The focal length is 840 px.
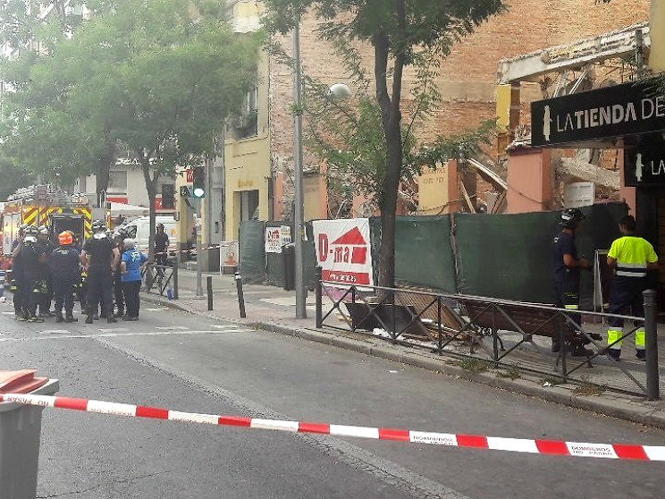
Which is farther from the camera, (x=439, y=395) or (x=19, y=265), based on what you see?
(x=19, y=265)

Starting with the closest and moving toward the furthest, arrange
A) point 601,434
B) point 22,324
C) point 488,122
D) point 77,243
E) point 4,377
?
1. point 4,377
2. point 601,434
3. point 488,122
4. point 22,324
5. point 77,243

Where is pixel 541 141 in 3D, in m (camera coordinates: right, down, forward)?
(3.55, -1.83, 14.18)

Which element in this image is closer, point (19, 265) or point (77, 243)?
point (19, 265)

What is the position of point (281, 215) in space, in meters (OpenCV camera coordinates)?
(-1.71, -1.16, 28.46)

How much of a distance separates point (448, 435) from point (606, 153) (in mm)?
19777

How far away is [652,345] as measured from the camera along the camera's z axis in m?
8.07

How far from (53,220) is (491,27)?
16651 mm

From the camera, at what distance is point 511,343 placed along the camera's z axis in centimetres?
1110

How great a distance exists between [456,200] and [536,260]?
368 inches

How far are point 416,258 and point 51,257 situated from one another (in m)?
7.52

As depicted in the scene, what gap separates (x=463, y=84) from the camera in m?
30.3

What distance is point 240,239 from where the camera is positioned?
2630 cm

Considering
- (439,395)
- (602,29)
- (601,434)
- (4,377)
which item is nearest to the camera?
(4,377)

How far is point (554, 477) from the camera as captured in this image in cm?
589

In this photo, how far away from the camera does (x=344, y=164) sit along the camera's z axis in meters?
13.9

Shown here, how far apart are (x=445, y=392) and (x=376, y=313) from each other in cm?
394

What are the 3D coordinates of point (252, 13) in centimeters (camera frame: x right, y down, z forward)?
(-281, -830, 2965)

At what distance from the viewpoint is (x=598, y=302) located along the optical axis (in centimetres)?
1465

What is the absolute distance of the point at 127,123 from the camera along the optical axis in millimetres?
24606

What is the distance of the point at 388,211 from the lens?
45.8 feet

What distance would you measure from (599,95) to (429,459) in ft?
27.4

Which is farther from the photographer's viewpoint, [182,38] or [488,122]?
[182,38]
